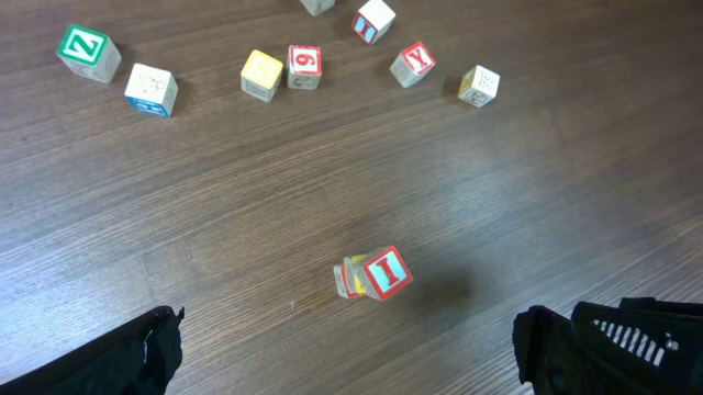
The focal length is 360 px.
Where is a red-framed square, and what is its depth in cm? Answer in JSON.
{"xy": [291, 47], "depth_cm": 33.6}
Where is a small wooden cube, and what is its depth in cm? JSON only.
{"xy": [481, 80], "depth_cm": 38.9}
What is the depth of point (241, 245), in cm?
32.3
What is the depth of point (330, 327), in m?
0.331
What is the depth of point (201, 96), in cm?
33.8
